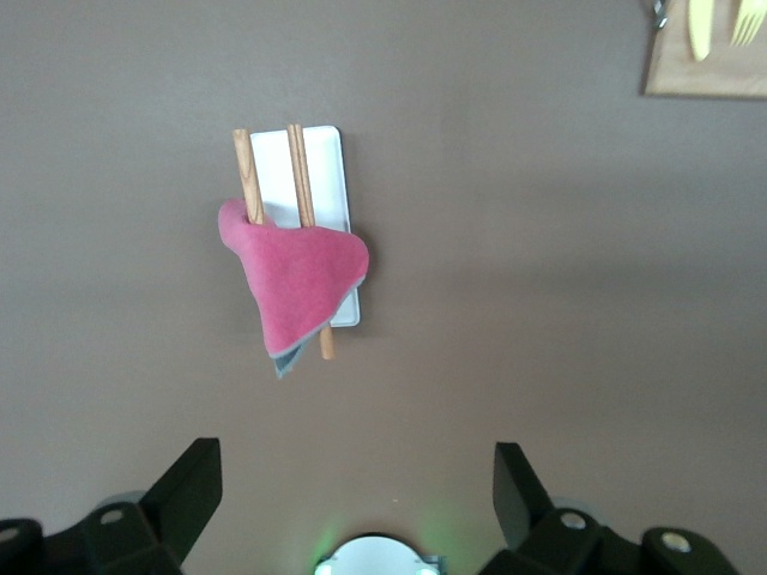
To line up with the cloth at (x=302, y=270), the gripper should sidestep left.
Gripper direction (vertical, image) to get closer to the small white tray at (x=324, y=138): up.
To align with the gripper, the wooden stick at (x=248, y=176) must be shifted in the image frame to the right.
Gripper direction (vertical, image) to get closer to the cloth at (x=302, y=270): up.
